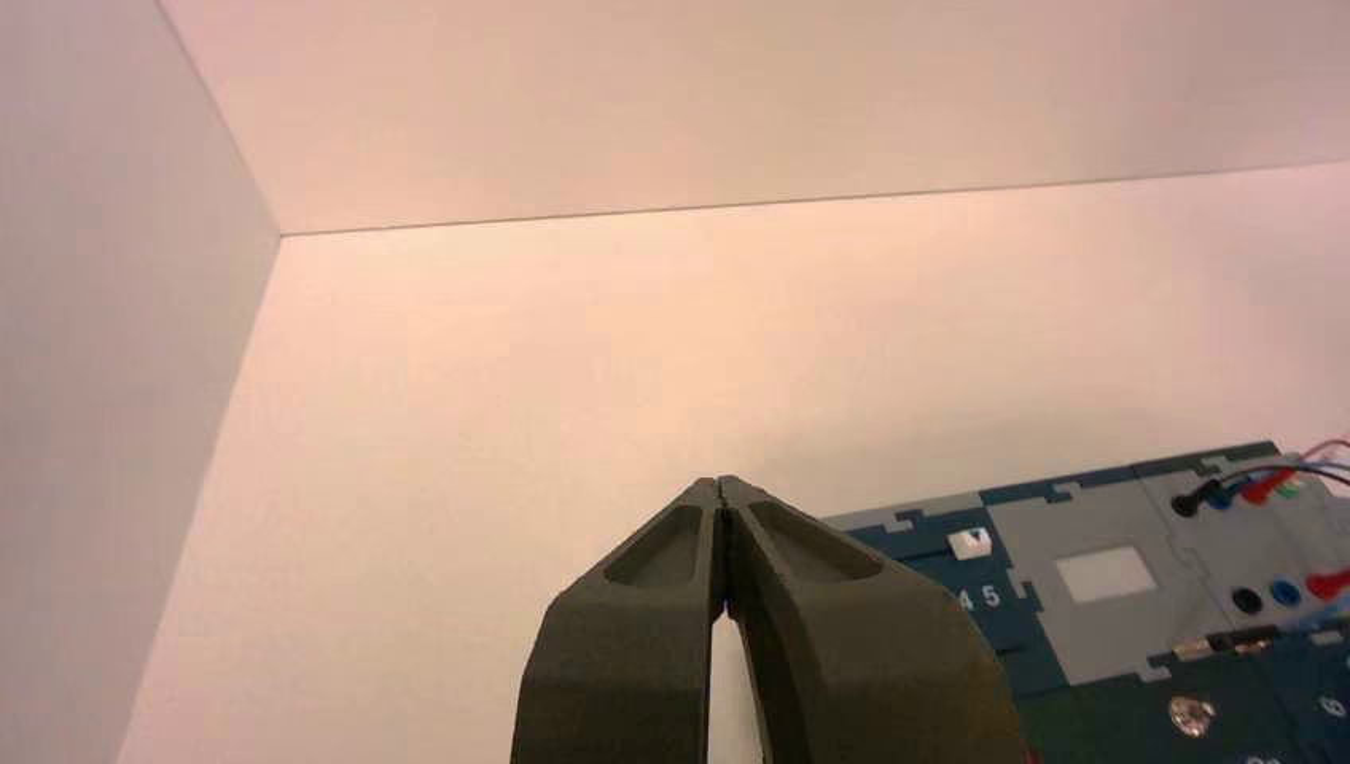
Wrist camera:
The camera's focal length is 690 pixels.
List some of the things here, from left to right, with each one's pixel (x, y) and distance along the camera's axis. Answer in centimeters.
- gray electronic task board: [1124, 626], 35.5 cm
- black probe plug: [1186, 505], 39.0 cm

